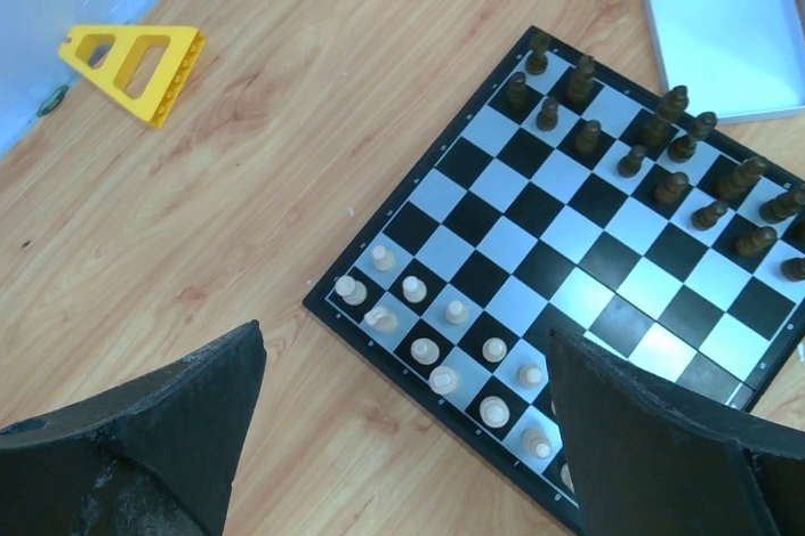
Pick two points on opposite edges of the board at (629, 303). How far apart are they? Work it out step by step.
True size ≈ 28.0 cm
Endpoints: (430, 147), (755, 401)
Size in the image = sqrt((755 - 430)^2 + (401 - 147)^2) = 412 px
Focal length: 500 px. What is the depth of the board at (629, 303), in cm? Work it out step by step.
Depth = focal length * true size / size in the image = 500 * 28.0 / 412 = 34.0 cm
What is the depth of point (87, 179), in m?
0.434
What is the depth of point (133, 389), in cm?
9.3
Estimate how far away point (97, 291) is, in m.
0.410
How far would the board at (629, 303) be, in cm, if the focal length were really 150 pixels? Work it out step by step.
Depth = focal length * true size / size in the image = 150 * 28.0 / 412 = 10.2 cm
